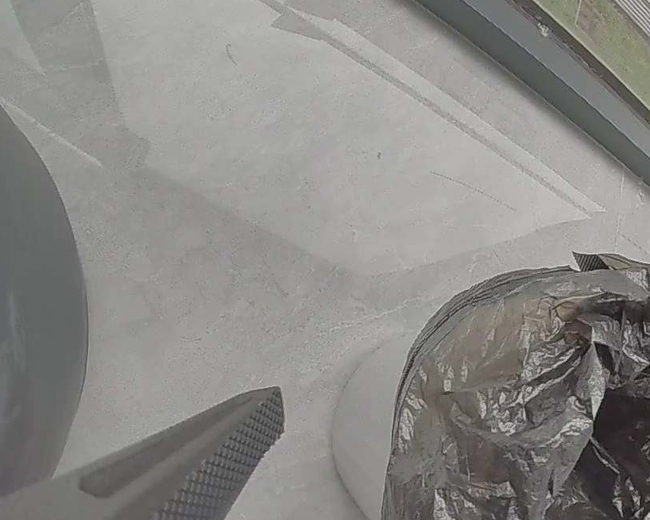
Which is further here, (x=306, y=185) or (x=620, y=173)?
(x=620, y=173)

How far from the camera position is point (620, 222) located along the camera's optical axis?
0.47 m

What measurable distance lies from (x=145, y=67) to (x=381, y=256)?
0.26 m

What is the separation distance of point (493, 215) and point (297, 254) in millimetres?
210

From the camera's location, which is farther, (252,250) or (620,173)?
(620,173)

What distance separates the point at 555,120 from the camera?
0.45 meters

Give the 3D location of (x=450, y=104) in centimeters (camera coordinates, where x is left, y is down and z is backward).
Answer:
(-12.9, -16.7, -40.7)

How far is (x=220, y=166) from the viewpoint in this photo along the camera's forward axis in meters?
0.35

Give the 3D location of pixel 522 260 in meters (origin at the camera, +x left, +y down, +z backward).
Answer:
(-0.215, 0.005, -0.420)

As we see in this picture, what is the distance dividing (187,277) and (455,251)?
0.25 metres

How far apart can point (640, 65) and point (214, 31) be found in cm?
53.3

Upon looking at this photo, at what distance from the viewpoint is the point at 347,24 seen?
0.38 m

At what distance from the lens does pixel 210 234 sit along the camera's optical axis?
34.8cm

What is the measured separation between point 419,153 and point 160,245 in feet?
0.82

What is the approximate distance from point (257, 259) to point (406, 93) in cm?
21.9

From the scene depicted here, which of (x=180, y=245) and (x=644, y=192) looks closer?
(x=180, y=245)

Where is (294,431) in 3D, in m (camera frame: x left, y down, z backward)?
(0.032, 0.148, -0.364)

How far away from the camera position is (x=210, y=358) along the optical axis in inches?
13.52

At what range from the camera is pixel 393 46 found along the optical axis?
1.293 feet

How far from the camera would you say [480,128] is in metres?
0.41

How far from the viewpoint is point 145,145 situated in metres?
0.33
